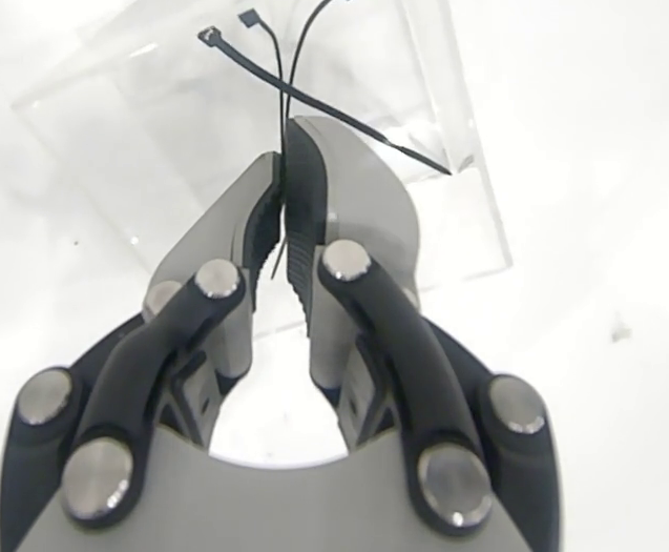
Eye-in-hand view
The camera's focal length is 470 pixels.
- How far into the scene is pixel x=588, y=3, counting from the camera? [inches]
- 4.9 inches
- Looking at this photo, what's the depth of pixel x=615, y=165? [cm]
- 16.6 centimeters
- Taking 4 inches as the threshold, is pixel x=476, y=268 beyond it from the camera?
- yes
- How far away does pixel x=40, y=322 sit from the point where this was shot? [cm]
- 19.9 centimeters
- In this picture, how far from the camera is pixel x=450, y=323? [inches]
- 8.7 inches
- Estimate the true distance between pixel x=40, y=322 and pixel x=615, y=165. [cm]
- 23.1 centimeters
